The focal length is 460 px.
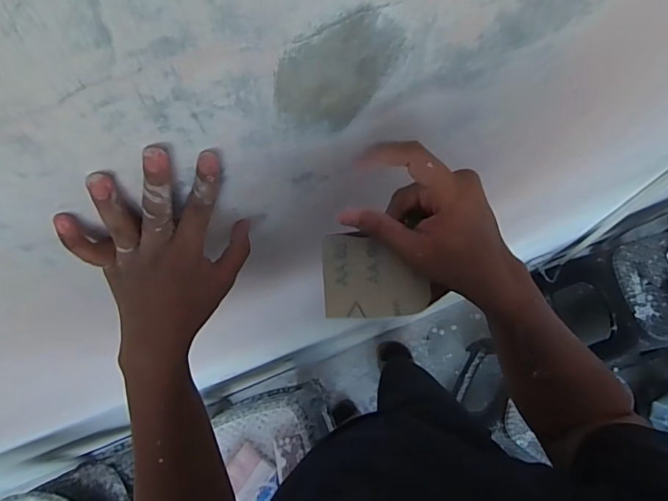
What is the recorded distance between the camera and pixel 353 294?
35.8 centimetres

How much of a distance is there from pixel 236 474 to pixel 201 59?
3.238 feet

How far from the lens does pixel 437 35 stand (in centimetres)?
28.7

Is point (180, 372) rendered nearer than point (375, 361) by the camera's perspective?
Yes

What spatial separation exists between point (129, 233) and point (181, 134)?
90 millimetres

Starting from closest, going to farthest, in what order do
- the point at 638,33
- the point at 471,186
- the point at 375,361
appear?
1. the point at 471,186
2. the point at 638,33
3. the point at 375,361

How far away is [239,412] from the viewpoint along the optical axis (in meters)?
1.10

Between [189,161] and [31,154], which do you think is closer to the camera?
[31,154]

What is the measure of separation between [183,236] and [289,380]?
1.28m

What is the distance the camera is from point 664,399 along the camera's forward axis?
4.513ft

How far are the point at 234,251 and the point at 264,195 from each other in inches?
2.15

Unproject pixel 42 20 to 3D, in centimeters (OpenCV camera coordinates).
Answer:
(-11.5, -9.1, 19.2)

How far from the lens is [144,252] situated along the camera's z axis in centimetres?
34.6

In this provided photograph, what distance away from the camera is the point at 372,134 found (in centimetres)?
36.9

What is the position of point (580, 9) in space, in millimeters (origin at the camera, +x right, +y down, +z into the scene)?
(174, -170, 317)

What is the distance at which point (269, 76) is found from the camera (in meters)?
0.27

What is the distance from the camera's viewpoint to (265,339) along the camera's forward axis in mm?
1149

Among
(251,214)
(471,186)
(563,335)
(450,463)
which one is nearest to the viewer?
(471,186)

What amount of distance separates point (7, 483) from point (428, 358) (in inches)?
49.64

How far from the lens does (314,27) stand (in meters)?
0.24

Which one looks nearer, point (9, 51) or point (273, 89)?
point (9, 51)

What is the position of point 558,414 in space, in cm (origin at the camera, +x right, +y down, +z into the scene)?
(19.9, 14.6, 40.0)

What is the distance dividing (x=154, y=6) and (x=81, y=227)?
0.18 m
